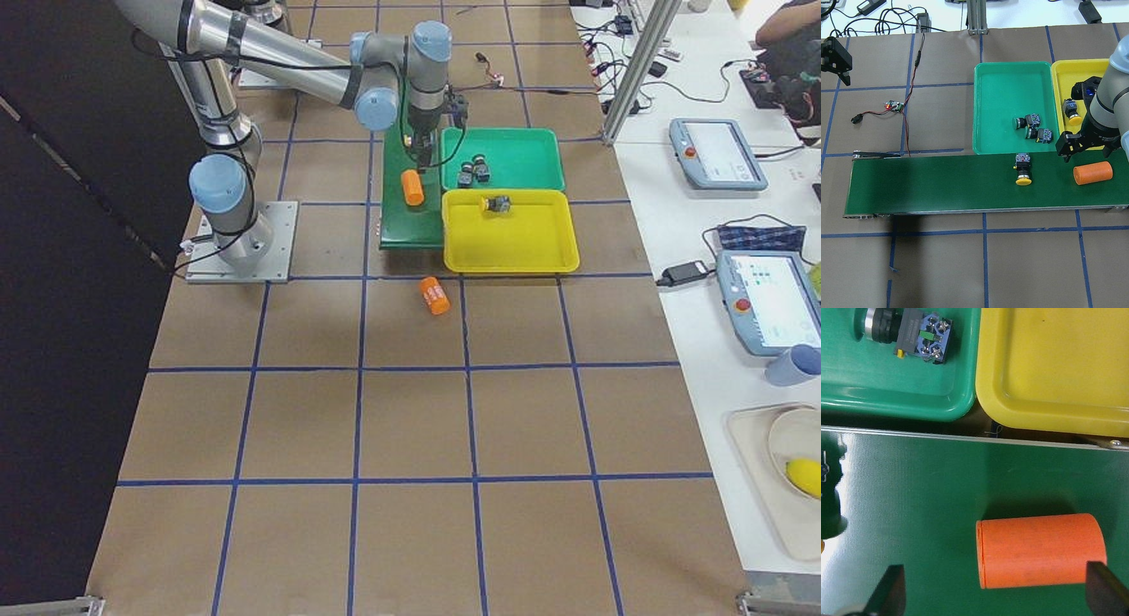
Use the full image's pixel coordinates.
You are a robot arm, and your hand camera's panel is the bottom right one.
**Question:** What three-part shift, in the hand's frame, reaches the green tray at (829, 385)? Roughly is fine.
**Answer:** Left by 14 cm, up by 11 cm, forward by 12 cm.

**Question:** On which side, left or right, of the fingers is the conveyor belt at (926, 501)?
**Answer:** Left.

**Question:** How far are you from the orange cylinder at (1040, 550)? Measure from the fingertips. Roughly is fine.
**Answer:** Approximately 4 cm.

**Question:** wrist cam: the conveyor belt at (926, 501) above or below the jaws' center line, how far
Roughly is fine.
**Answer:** Up by 2 cm.

